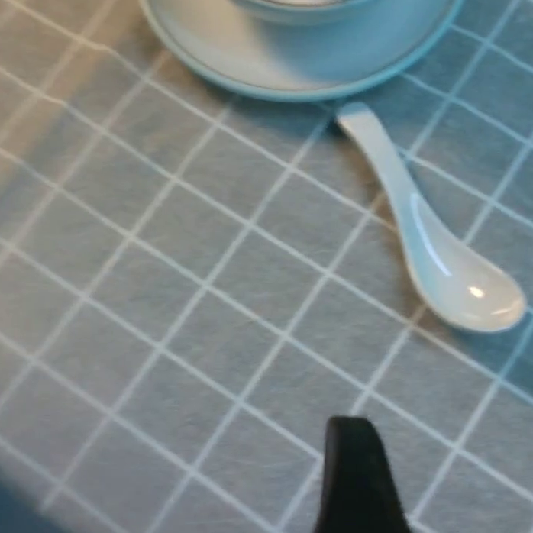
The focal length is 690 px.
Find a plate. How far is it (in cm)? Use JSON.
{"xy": [273, 62], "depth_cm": 37.3}
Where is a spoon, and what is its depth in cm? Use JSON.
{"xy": [470, 292], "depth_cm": 33.0}
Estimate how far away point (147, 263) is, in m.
0.356
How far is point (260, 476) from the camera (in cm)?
32.7
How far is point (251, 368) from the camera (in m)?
0.340
